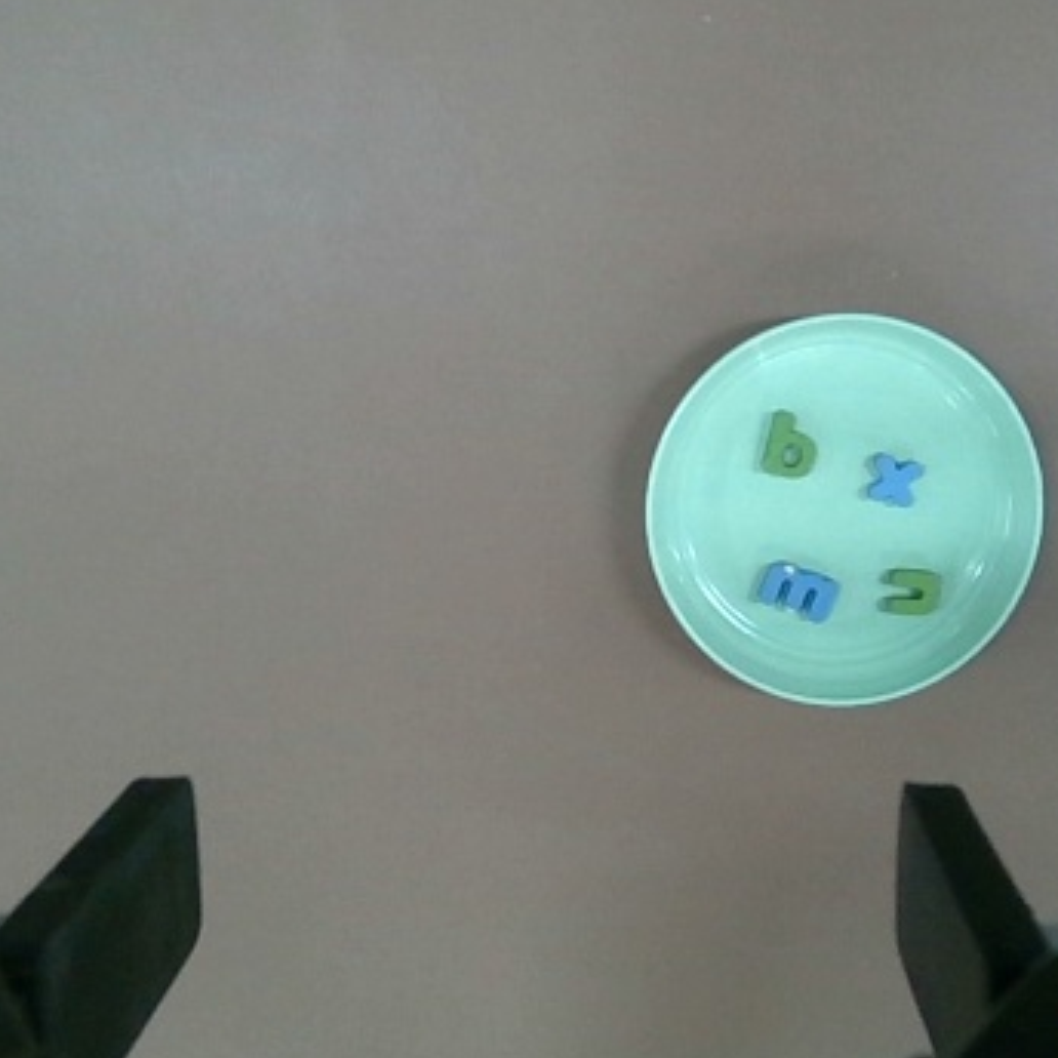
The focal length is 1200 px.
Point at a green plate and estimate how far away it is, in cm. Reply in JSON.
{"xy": [847, 478], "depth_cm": 61.7}
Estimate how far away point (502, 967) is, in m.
0.652
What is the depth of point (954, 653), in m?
0.608
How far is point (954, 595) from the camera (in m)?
0.618
